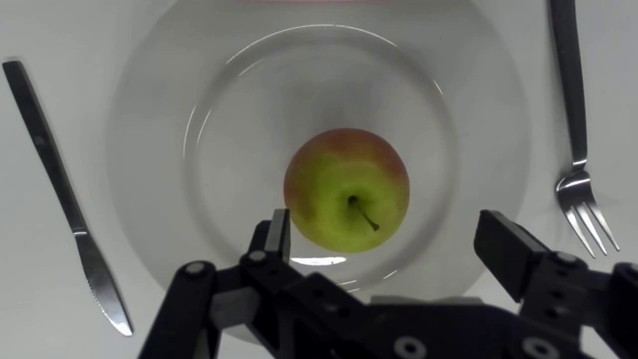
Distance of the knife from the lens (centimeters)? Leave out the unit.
22.9
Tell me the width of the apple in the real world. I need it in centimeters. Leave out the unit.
6.3
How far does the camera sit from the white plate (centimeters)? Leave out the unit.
20.4
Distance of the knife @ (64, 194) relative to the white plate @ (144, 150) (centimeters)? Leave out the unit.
7.5
